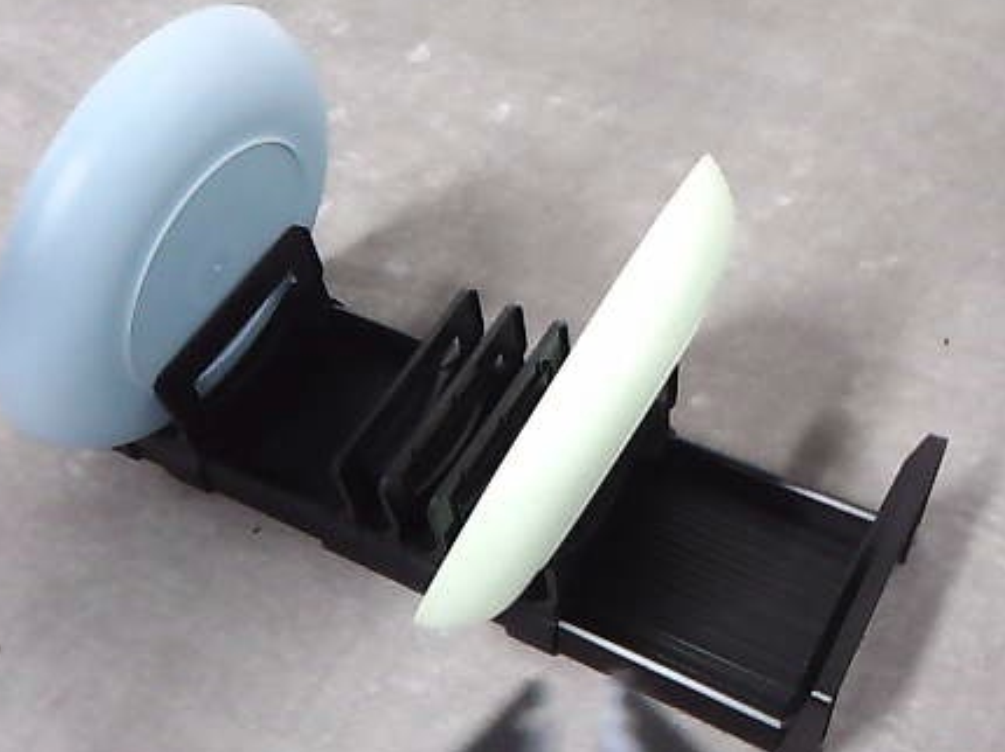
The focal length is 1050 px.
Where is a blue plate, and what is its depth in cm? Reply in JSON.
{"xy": [143, 225], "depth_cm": 36.8}
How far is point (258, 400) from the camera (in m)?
0.516
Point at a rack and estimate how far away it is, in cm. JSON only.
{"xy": [746, 601], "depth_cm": 44.7}
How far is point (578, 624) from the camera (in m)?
0.435
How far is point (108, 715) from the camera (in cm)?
45.0
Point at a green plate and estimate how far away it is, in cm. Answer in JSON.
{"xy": [597, 391], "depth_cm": 29.3}
